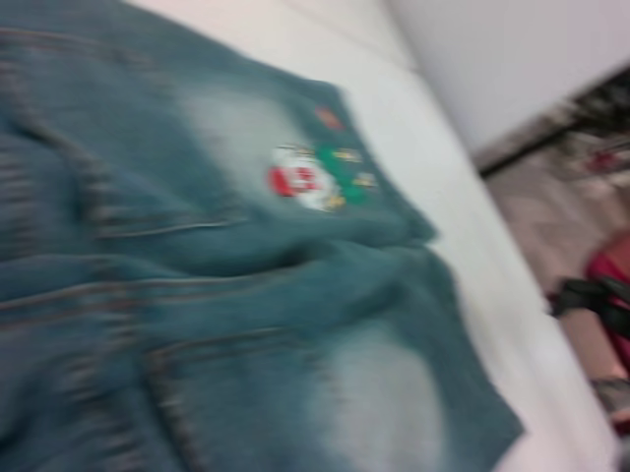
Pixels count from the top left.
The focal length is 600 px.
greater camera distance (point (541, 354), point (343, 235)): point (541, 354)
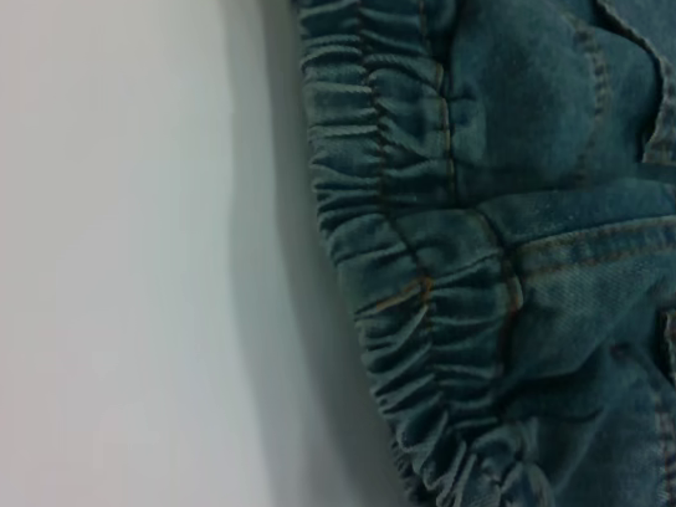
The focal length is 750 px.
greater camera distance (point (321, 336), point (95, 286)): point (321, 336)
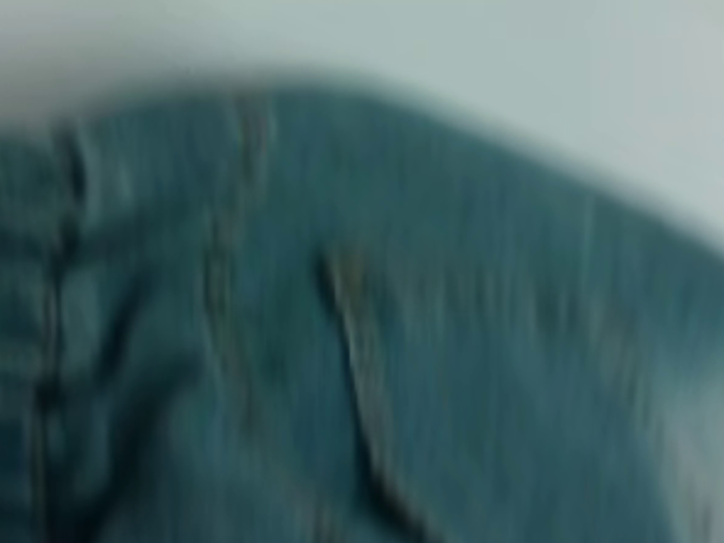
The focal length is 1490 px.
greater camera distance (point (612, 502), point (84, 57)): point (612, 502)
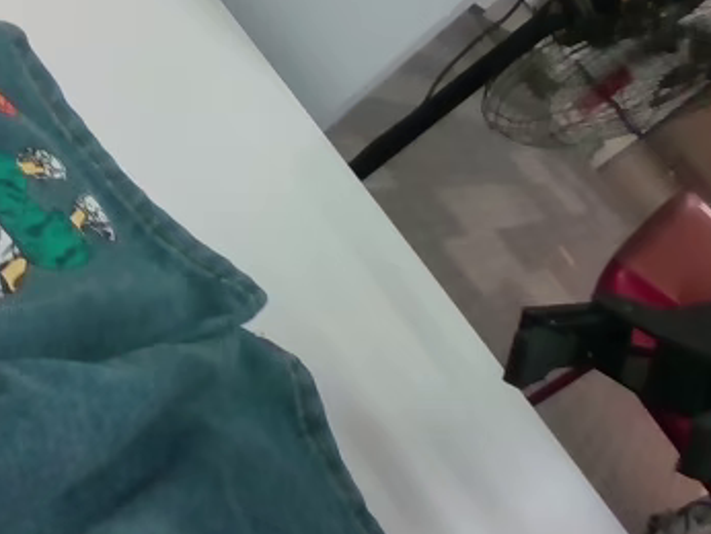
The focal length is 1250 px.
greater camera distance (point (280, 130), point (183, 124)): point (280, 130)
